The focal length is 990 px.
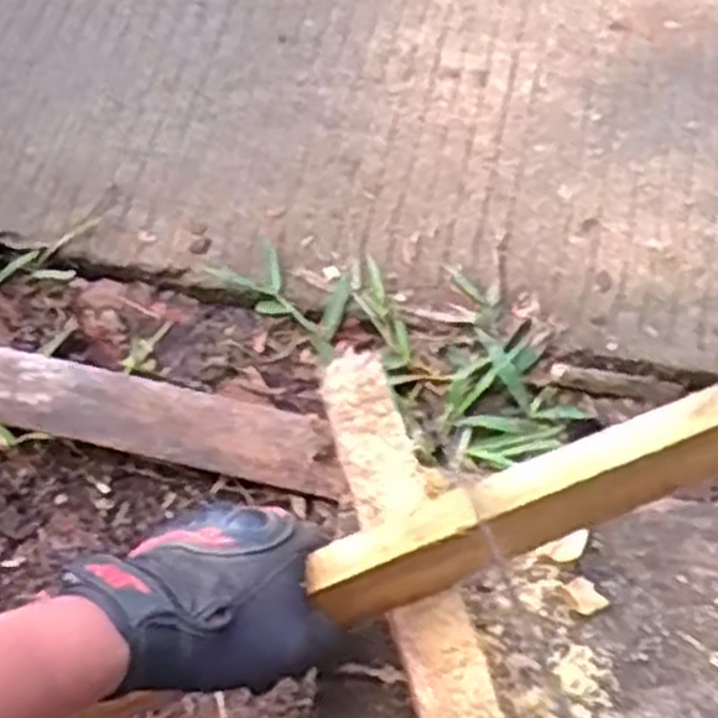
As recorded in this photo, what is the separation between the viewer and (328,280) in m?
0.83

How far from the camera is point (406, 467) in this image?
587mm

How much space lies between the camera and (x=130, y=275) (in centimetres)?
85.5

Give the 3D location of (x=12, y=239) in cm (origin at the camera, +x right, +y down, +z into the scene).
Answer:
(-30.2, -10.4, 85.2)

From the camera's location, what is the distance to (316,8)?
3.161 ft

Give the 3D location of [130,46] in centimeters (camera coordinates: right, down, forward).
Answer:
(-21.9, -29.9, 94.2)

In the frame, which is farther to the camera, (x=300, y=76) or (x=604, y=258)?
(x=300, y=76)

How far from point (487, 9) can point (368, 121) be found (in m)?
0.18

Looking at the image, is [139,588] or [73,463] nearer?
[139,588]

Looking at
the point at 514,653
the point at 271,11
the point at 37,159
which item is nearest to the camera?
the point at 514,653

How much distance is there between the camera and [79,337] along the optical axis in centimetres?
83.5

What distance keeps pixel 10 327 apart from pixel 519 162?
0.47 m

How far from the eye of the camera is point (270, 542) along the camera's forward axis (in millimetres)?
485

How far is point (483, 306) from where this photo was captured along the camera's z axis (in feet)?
2.71

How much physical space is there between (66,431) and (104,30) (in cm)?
40.5

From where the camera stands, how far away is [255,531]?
0.49 metres

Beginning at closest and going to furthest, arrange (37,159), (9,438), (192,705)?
(192,705)
(9,438)
(37,159)

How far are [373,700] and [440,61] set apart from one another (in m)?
0.61

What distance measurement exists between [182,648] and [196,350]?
436mm

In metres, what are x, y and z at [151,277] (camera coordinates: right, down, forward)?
(-0.181, -0.071, 0.856)

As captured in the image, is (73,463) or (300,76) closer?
(73,463)

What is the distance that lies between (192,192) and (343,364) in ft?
1.08

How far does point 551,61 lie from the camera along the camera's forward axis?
3.112 ft
